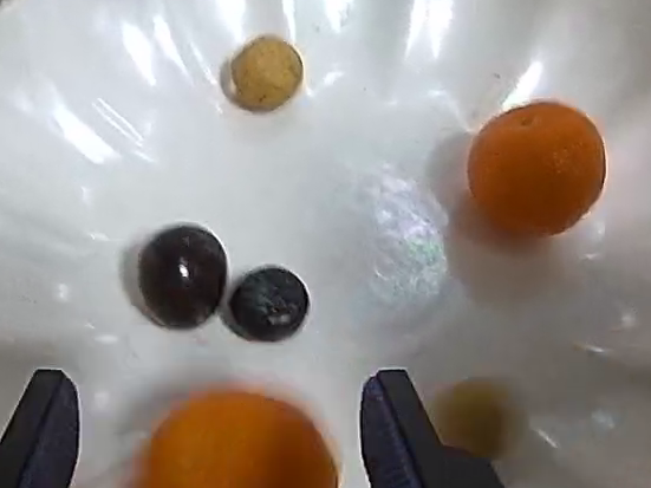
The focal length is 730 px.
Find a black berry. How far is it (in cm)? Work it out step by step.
Pixel: (183, 265)
Edge pixels: (181, 225), (181, 327)
Size in pixels = 327 - 225 = 102 px
Physical size ≈ 2.9 cm
Distance from the camera = focal length × physical size / size in pixels = 730 × 2.9 / 102 = 20.8 cm
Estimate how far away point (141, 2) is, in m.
0.26
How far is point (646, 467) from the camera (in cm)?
16.3
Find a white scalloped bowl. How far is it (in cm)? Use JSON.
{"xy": [72, 127], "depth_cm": 23.8}
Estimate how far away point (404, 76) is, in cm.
27.7
